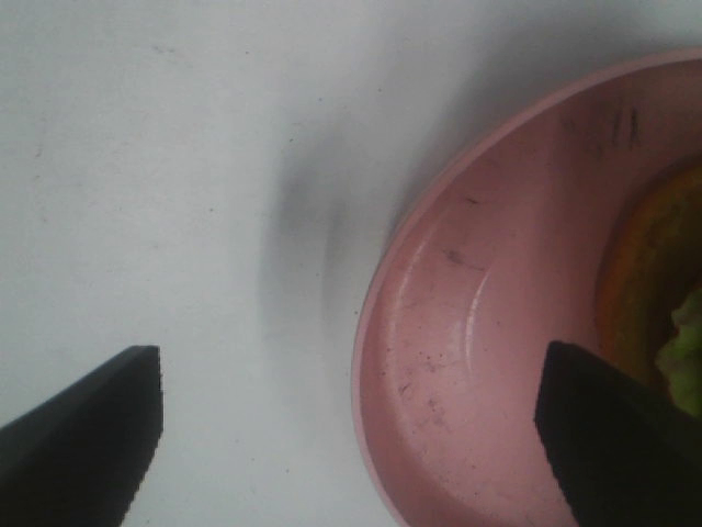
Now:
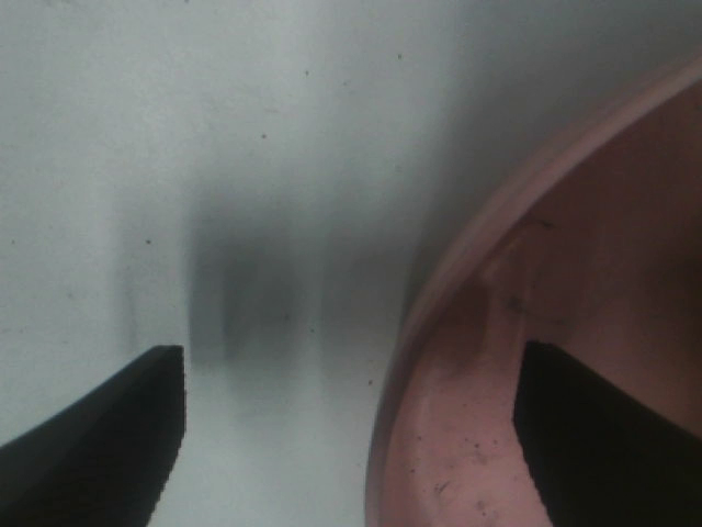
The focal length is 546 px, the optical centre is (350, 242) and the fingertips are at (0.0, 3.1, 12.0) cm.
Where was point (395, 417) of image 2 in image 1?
[370, 330]
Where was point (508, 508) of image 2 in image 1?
[450, 406]
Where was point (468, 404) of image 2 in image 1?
[422, 327]
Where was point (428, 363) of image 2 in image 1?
[394, 296]
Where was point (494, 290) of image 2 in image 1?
[437, 245]
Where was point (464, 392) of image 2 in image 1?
[419, 318]
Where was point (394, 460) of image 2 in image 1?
[370, 362]
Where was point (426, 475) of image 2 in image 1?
[393, 378]
